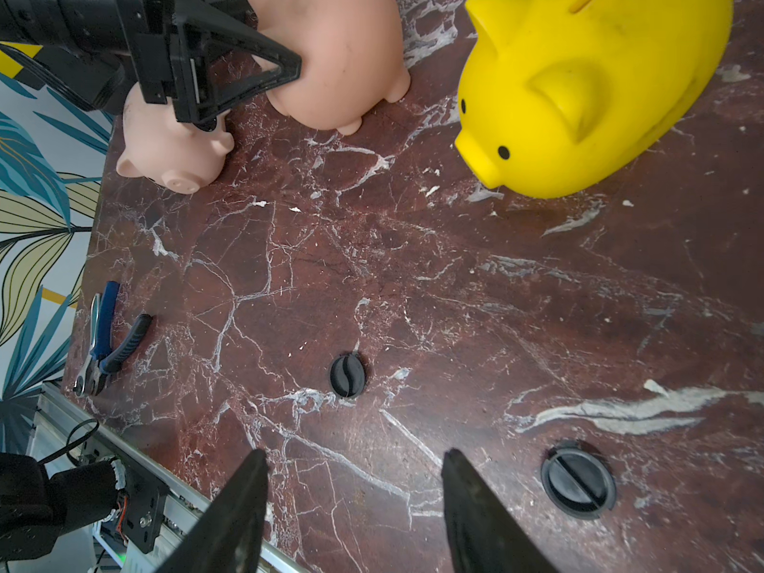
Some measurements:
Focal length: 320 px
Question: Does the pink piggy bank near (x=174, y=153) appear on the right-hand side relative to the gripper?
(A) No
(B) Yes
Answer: A

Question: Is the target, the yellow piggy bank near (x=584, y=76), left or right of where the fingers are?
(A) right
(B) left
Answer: A

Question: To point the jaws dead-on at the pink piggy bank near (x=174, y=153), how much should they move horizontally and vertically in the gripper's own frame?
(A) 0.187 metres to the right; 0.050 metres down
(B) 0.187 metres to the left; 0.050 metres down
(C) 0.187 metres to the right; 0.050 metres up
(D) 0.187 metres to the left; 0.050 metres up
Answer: D

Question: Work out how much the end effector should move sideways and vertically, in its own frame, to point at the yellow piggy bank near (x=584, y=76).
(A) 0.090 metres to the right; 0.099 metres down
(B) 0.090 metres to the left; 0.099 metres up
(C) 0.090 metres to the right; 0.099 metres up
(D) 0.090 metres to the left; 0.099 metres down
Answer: C

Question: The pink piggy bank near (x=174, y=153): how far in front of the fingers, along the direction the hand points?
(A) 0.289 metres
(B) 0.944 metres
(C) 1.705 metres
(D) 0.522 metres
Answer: A

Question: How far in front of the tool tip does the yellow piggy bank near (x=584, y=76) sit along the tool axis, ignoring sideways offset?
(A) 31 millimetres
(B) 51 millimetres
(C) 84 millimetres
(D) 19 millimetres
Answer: C

